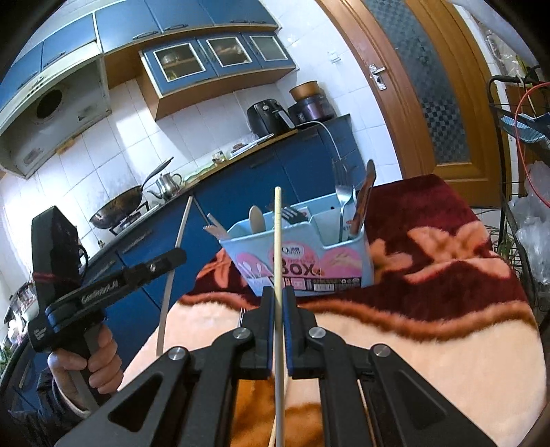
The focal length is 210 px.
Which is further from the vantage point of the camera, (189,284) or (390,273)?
(189,284)

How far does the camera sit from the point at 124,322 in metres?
0.640

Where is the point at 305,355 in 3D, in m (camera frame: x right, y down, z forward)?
(0.011, 0.044, 0.071)

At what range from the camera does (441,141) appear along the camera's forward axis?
87.8 cm

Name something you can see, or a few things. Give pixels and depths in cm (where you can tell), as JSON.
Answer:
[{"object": "blue utensil box", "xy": [309, 261], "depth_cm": 24.4}, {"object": "red flowered blanket", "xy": [446, 248], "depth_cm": 21.4}, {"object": "metal fork", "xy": [341, 196], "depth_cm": 24.3}, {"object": "round chopstick", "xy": [278, 234]}]

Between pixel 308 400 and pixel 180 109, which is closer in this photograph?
pixel 308 400

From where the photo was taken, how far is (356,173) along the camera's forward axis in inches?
55.24

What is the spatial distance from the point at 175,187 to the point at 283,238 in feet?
3.556

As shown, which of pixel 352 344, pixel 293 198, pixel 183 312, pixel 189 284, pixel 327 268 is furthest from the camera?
pixel 293 198

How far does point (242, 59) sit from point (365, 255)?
1.457 meters

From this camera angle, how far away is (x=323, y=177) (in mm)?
1197

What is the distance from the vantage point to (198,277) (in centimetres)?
47.6

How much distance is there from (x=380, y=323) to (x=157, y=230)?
77.3cm

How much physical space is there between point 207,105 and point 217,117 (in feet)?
0.392

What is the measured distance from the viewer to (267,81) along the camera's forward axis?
1.373 m

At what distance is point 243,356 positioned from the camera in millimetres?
70

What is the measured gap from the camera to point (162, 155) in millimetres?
1103

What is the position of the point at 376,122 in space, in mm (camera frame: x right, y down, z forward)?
(698, -809, 1180)
